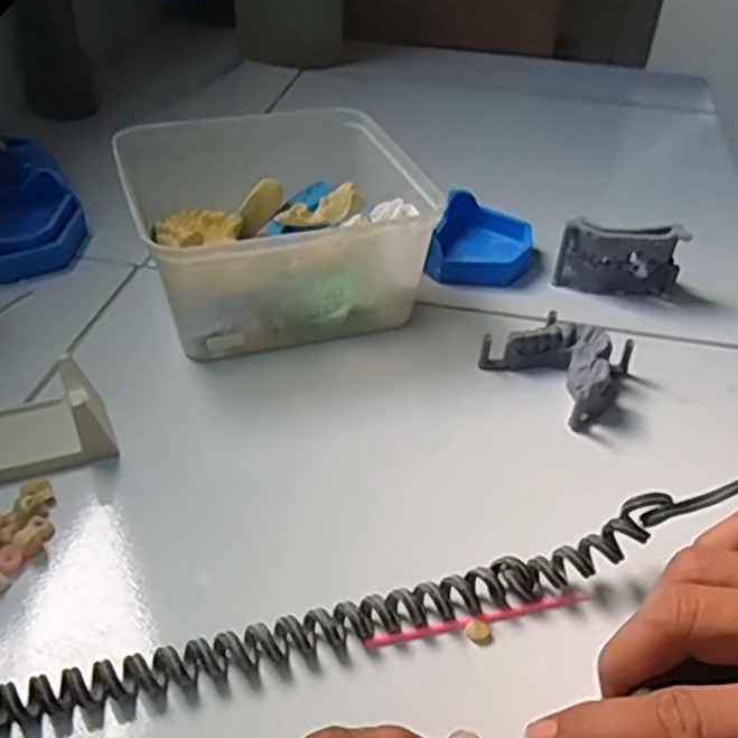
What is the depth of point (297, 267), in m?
0.434
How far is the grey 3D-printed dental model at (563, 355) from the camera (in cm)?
41.6
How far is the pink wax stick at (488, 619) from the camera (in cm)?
31.1
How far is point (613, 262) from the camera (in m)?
0.472
